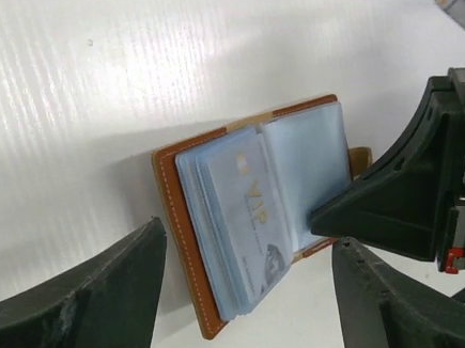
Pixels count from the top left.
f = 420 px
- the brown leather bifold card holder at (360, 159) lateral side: right
